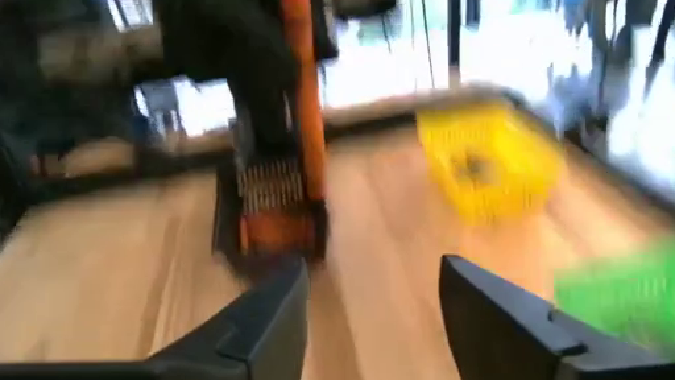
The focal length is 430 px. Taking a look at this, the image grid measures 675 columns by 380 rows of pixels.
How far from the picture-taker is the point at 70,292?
0.452 m

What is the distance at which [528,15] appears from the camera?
331.8 centimetres

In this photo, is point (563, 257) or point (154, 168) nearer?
point (563, 257)

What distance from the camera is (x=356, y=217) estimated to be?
0.491 metres

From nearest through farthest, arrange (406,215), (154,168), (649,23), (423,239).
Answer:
(423,239) → (406,215) → (154,168) → (649,23)

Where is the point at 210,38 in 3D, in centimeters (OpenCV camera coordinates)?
(-5.4, -6.4, 18.3)

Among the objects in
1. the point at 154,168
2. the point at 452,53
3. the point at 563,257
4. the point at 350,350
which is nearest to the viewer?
the point at 350,350

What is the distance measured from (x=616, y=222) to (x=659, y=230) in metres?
0.036

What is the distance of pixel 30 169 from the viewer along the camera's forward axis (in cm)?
60.0

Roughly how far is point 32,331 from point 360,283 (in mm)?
322

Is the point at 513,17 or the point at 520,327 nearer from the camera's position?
the point at 520,327

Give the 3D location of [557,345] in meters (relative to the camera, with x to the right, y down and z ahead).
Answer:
(0.032, 0.023, 0.062)

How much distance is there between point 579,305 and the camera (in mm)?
308

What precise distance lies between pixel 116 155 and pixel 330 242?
428 mm

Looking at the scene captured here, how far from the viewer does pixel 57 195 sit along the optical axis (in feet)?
1.985

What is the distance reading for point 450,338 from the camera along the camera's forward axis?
0.097 meters

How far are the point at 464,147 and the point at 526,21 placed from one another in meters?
3.333

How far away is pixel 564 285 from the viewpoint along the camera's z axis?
0.299 m

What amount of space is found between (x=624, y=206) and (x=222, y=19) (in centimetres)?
44.4

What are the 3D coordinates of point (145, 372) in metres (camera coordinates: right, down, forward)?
(-0.016, 0.015, 0.034)

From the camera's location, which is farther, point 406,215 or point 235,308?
point 406,215

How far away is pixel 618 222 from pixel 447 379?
25.2 centimetres

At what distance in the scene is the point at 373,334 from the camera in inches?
13.93
